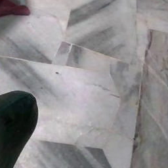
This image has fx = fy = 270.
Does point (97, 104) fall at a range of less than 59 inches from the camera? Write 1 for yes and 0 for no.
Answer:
1
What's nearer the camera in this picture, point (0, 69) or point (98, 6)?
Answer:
Point (0, 69)
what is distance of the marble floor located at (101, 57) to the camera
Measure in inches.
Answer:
42.1 inches
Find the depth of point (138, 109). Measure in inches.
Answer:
37.6 inches
